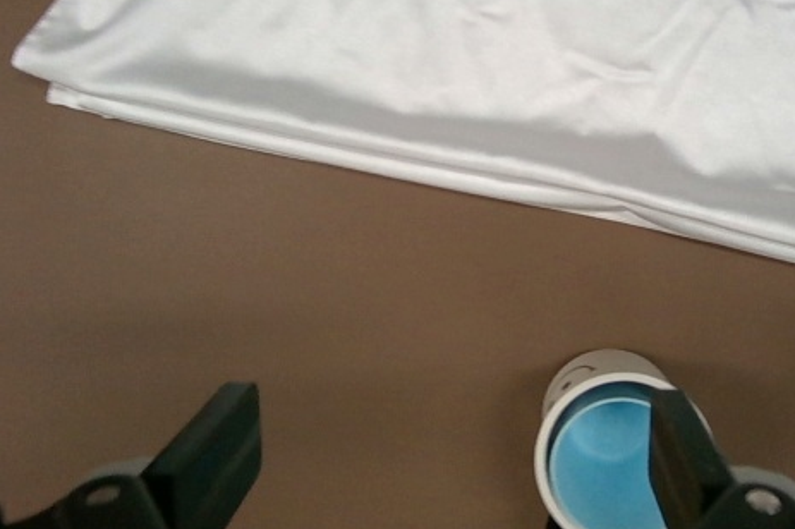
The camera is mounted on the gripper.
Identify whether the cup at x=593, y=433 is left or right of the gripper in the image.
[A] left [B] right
[B] right
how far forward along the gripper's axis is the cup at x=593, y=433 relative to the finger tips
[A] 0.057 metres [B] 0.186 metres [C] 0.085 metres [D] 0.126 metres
[B] 0.186 metres
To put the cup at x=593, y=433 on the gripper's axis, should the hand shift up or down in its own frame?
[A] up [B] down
[B] down
